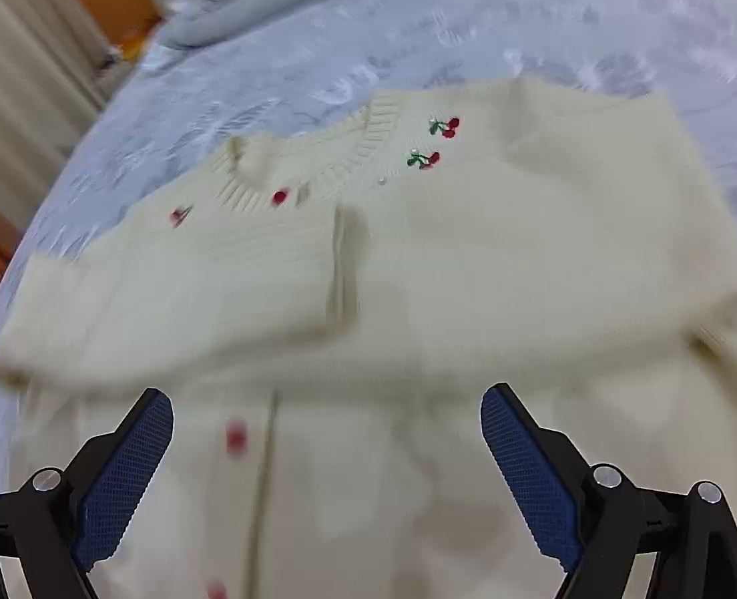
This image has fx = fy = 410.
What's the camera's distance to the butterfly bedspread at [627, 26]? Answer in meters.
Depth: 0.281 m.
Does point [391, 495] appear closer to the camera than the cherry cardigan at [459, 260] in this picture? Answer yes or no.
yes
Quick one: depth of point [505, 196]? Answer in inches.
The depth is 8.8 in.
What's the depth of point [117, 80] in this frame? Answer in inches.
53.7 in.
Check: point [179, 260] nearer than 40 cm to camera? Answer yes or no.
yes
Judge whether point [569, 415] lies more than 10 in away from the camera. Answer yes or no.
no
